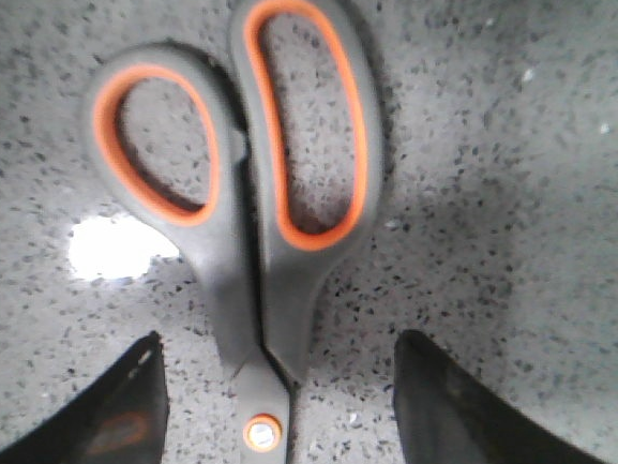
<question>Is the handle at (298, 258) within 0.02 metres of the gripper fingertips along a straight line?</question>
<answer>No.</answer>
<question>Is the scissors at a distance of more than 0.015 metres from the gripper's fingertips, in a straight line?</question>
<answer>Yes.</answer>
